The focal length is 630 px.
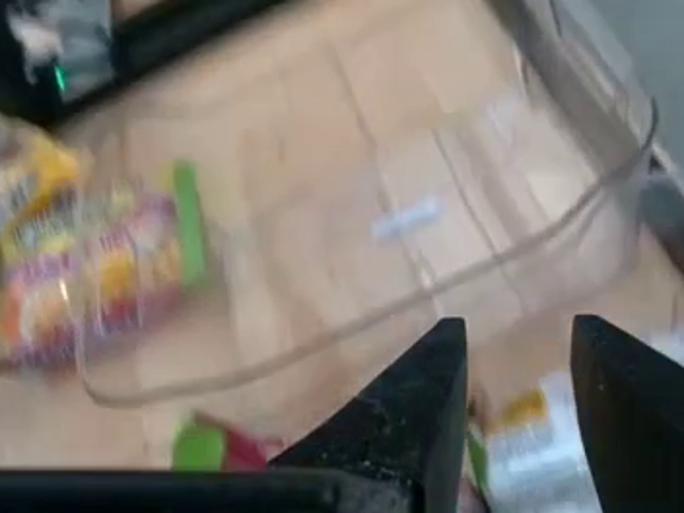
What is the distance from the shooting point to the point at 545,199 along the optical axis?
0.332 metres

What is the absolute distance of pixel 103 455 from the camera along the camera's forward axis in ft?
1.256

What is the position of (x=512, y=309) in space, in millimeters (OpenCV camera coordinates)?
(87, 27, 312)

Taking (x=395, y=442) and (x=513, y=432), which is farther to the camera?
(x=513, y=432)

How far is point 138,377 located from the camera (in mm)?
398

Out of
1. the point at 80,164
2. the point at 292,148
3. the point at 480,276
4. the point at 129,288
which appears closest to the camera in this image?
the point at 480,276

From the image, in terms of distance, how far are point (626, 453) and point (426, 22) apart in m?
0.412

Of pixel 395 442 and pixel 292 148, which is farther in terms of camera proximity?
pixel 292 148

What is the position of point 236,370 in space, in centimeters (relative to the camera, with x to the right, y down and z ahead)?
(-5.7, 6.3, 37.1)

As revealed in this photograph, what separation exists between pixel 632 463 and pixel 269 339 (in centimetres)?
30.7

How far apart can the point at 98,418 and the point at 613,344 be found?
36.8 cm

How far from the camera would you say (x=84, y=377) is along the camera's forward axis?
417 mm

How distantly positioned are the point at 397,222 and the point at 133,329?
17.4 centimetres

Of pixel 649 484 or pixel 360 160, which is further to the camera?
pixel 360 160

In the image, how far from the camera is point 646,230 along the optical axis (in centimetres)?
29.7

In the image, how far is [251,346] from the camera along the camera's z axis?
0.374 m

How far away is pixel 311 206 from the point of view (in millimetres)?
403

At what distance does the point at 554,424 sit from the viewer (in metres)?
0.259

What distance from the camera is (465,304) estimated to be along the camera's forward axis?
1.068ft

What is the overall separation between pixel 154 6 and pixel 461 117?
0.313 meters

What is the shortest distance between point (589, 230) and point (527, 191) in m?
0.044

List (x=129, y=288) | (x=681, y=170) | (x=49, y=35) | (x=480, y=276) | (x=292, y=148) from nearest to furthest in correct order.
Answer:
(x=681, y=170), (x=480, y=276), (x=129, y=288), (x=292, y=148), (x=49, y=35)

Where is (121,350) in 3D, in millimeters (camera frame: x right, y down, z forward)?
(-132, 57, 415)
